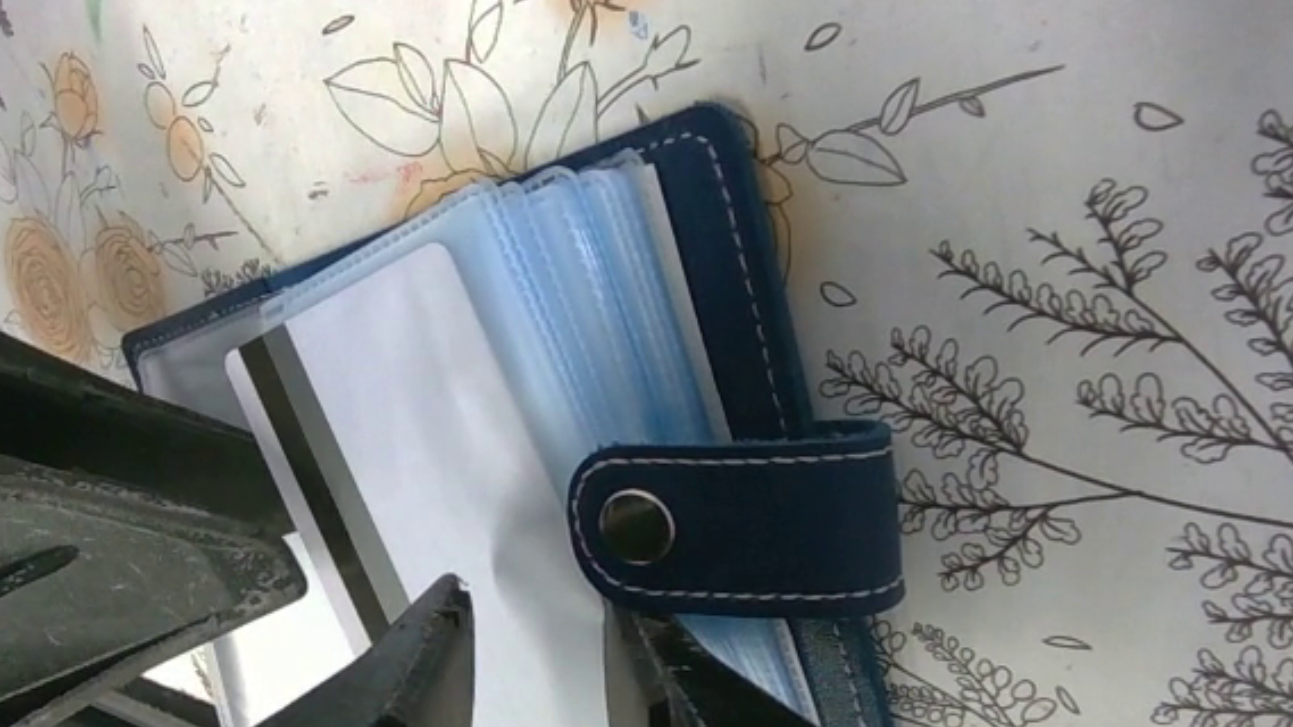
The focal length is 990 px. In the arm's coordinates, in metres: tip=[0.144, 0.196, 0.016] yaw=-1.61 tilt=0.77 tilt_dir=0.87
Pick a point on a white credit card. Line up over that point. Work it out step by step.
White credit card: at (416, 444)
Going straight down, the gripper lands at: (562, 582)
Offset right in the picture ≈ -0.026 m
Offset up in the picture ≈ 0.018 m
Picture right, in the arm's axes = (cos(yaw), sin(yaw)) = (cos(-1.61), sin(-1.61)) = (-0.039, -0.999)
Picture up, in the arm's axes = (-sin(yaw), cos(yaw)) = (0.999, -0.039)
Move = offset right × picture right + offset up × picture up = -0.026 × (-0.039, -0.999) + 0.018 × (0.999, -0.039) = (0.019, 0.025) m
New position = tip + move = (0.144, 0.196) + (0.019, 0.025) = (0.163, 0.221) m
Distance to move = √(0.019² + 0.025²) = 0.031 m
Lined up already (within 0.02 m)? 0.031 ≥ 0.02, so no
